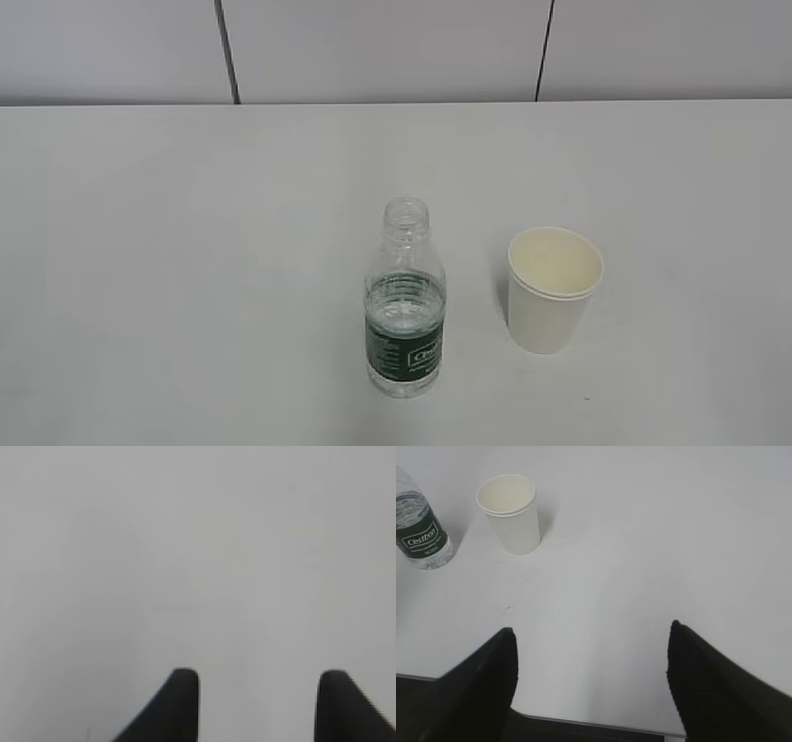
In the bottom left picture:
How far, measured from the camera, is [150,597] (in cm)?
41.0

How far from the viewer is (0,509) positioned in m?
0.46

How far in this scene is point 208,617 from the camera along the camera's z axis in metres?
0.40

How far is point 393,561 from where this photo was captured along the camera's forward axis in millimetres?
435

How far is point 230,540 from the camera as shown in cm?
44.5

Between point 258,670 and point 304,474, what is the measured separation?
21.7cm

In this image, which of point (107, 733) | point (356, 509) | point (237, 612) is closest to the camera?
point (107, 733)

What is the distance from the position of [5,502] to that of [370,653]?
0.33m

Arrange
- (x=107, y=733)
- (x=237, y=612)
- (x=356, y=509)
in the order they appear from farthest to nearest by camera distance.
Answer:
(x=356, y=509), (x=237, y=612), (x=107, y=733)

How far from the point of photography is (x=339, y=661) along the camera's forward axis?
14.95 inches

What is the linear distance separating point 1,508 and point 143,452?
137 millimetres

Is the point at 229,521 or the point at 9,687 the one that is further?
the point at 229,521

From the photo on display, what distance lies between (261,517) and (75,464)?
180 millimetres

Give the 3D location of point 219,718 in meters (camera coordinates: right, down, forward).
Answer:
(0.015, 0.082, 0.355)

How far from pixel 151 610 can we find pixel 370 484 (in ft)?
0.82

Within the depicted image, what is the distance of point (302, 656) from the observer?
38.2 cm

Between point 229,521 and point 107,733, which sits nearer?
point 107,733

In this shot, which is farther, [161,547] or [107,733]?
[161,547]

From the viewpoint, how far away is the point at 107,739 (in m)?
0.35

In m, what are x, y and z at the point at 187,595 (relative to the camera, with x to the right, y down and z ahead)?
(-0.008, 0.001, 0.412)

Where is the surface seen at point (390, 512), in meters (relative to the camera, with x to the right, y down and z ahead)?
(0.177, -0.075, 0.469)

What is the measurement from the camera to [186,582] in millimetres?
420

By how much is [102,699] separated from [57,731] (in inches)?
1.27
